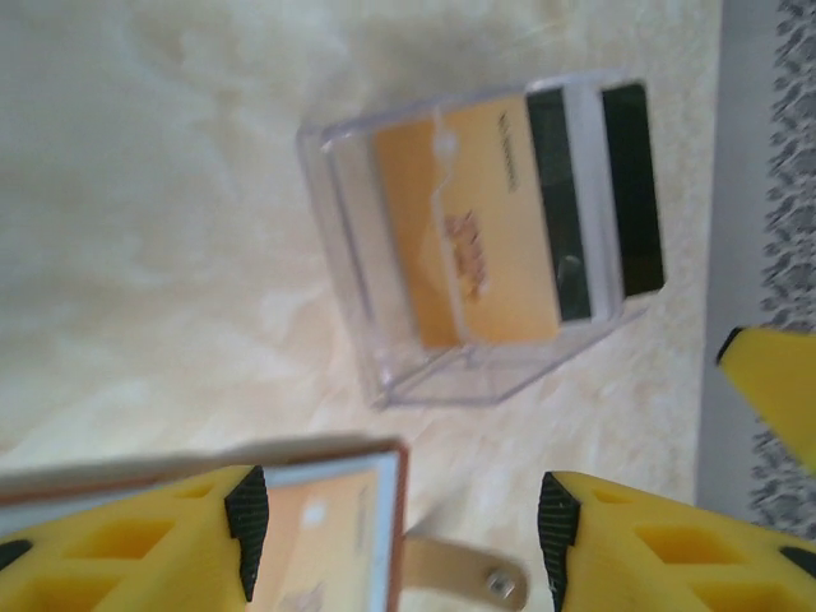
Does the tan card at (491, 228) appear to the left of the jaws? Answer yes or no.
Answer:
No
With respect to the case at (607, 270), what is the relative position of the tan card at (491, 228) along the camera's left/right, up/down and forward/back axes?
Answer:
Left: 1.8 inches; up: 0.6 inches; back: 0.4 inches
